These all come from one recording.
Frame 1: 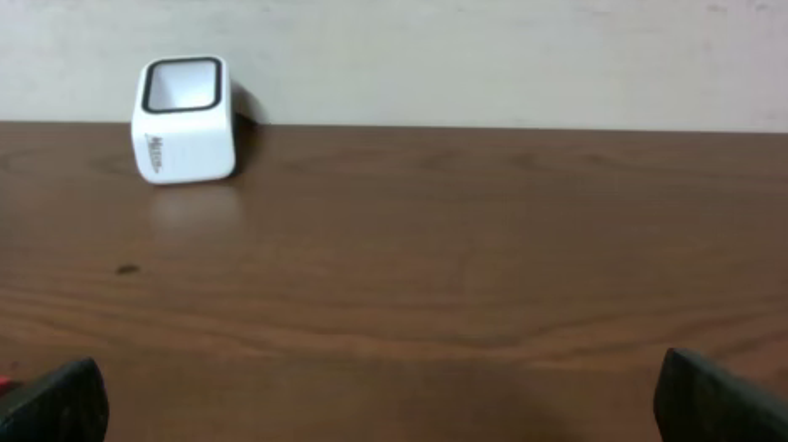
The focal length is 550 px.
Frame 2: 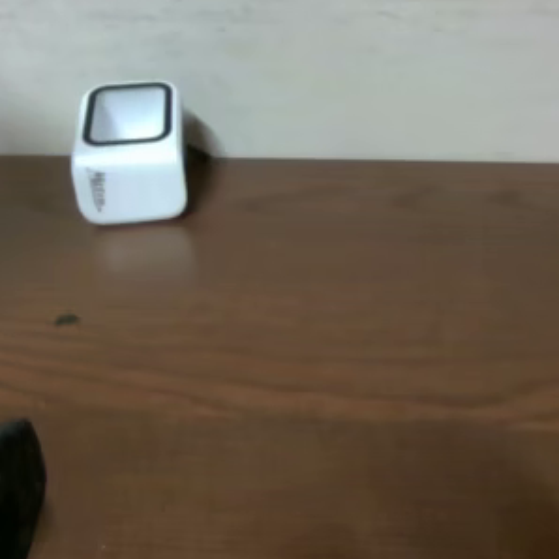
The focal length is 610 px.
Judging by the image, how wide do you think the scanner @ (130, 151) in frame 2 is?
Roughly 0.089 m
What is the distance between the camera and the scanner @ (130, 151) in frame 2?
Roughly 0.486 m
